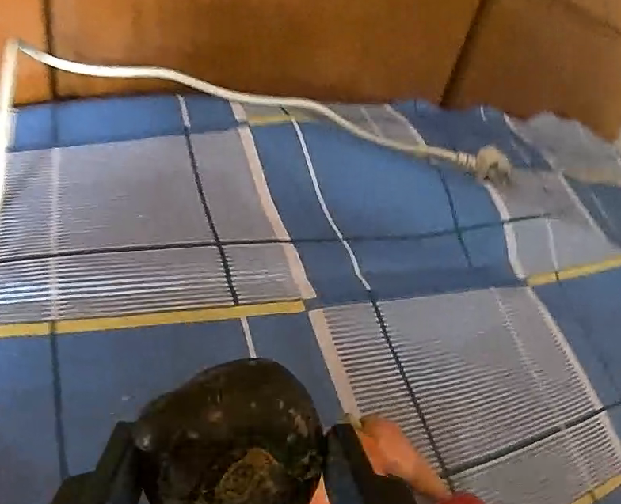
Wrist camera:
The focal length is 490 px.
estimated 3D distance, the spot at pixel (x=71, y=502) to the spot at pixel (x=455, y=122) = 0.491 m
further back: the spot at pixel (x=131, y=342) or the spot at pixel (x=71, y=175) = the spot at pixel (x=71, y=175)
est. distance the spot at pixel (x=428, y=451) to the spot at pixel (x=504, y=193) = 0.218 m
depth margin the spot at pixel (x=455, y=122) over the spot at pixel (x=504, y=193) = 0.126 m
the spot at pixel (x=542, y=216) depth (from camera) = 0.350 m
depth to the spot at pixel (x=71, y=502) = 0.071 m
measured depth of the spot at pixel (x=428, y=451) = 0.221 m
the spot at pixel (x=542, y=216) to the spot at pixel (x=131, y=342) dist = 0.307 m
